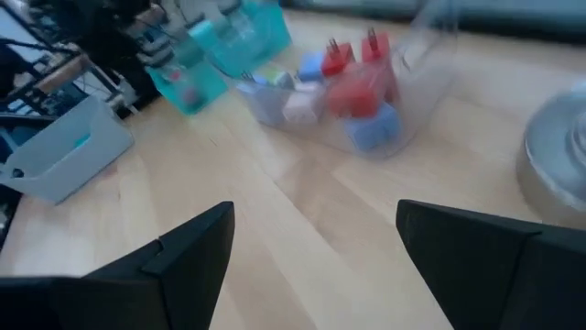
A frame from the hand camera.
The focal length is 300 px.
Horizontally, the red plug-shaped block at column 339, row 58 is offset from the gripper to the right.
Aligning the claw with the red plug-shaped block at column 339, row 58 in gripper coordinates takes 40mm to the right and 49mm up.
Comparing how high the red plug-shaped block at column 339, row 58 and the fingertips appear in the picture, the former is higher.
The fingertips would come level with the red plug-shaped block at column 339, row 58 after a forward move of 245mm.
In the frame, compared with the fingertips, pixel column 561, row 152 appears higher.
